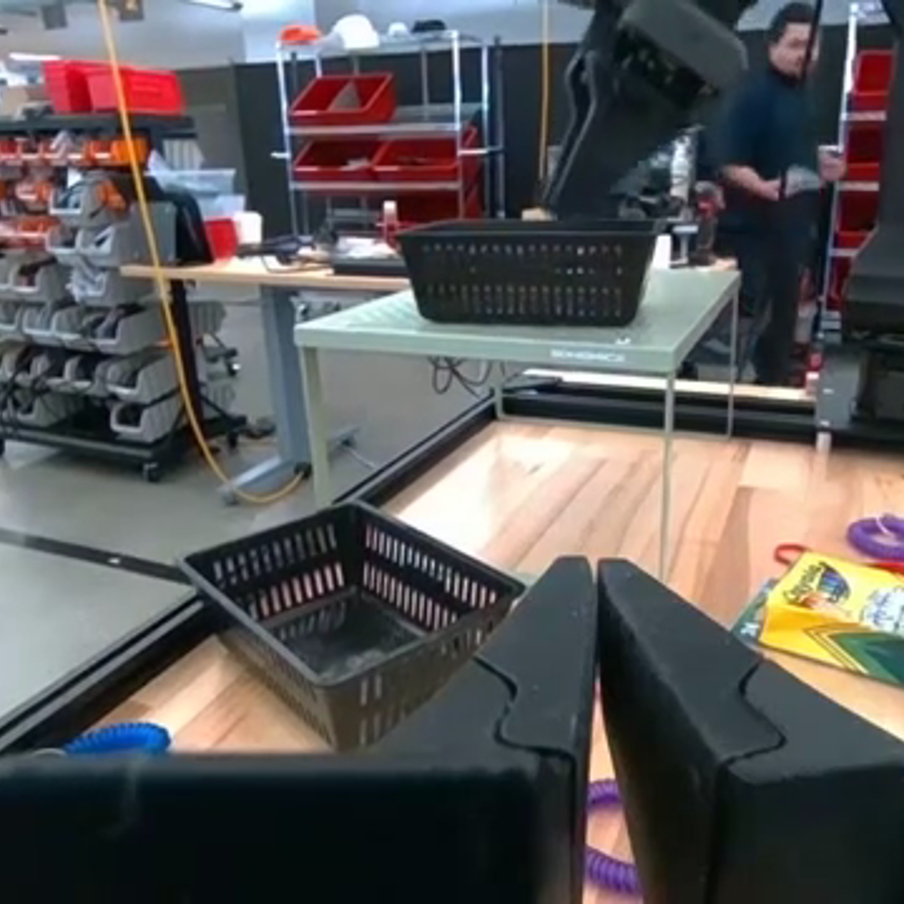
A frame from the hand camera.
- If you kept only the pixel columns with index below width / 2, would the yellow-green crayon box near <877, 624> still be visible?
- No
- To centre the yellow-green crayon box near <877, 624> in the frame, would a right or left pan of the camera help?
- Right
